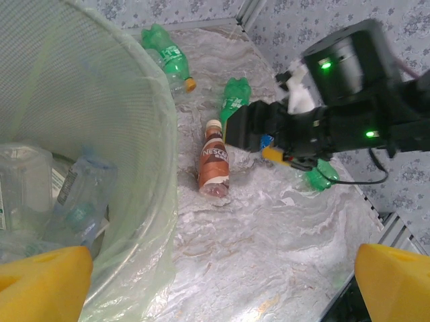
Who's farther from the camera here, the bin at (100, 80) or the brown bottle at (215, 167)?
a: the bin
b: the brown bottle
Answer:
b
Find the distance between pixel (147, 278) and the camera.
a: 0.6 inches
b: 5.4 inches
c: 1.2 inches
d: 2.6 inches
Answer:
b
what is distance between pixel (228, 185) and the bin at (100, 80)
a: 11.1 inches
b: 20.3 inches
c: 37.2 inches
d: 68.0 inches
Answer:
a
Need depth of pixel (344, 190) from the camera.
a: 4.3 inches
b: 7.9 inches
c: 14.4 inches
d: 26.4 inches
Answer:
d
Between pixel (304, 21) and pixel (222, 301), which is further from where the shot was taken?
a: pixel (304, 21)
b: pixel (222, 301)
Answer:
a
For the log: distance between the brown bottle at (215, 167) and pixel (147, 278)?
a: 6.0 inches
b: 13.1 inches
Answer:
b
